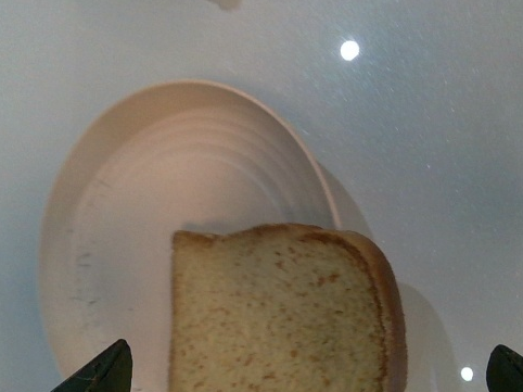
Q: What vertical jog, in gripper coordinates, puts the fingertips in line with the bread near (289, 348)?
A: down: 2.3 inches
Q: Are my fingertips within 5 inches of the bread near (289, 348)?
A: yes
